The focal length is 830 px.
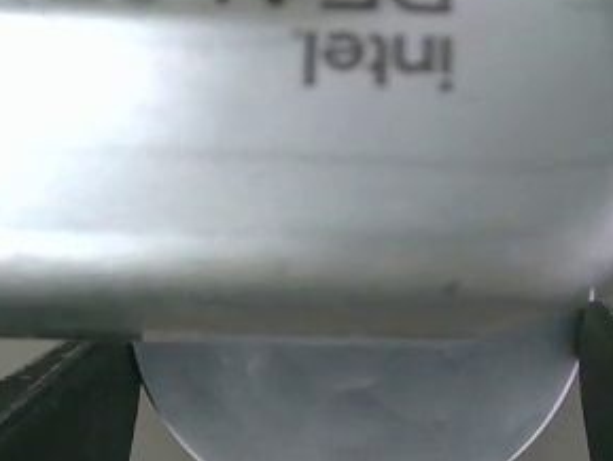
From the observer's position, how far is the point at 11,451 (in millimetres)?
96

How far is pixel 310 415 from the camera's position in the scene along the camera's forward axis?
14.1cm

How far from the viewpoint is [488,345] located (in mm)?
140

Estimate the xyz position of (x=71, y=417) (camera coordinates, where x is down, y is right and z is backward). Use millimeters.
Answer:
(25, -31, -114)

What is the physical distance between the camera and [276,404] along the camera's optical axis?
141mm

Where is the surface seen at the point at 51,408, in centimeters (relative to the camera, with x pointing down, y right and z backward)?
(2.2, -3.2, -10.8)

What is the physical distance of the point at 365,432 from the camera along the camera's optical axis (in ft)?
0.47

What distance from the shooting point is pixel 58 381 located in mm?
110

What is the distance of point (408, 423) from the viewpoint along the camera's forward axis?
14.2 cm

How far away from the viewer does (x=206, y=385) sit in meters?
0.14

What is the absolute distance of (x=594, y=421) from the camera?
138 millimetres
